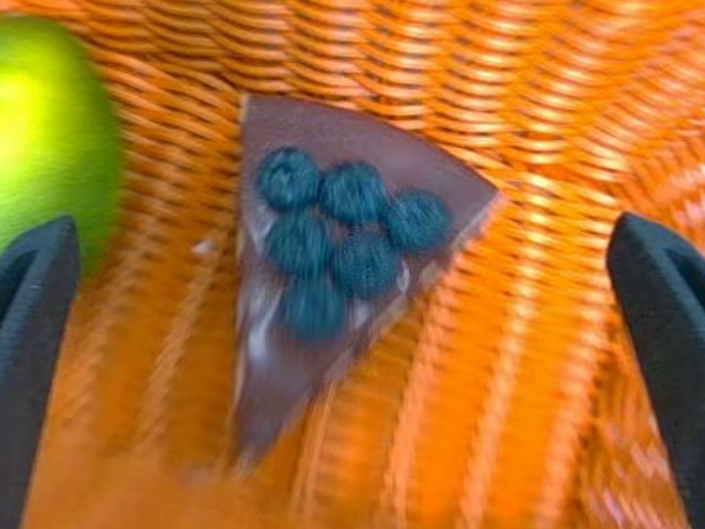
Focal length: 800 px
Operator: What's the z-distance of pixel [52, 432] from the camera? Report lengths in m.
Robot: It's roughly 0.227 metres from the lens.
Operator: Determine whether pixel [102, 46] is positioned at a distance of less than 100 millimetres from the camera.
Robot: No.
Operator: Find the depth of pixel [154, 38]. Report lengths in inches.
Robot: Around 9.8 inches.
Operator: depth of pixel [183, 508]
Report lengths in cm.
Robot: Around 21.1 centimetres.
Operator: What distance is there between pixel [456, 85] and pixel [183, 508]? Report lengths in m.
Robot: I'd say 0.144 metres.
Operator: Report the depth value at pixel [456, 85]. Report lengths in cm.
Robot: The camera is 24.2 centimetres from pixel [456, 85].
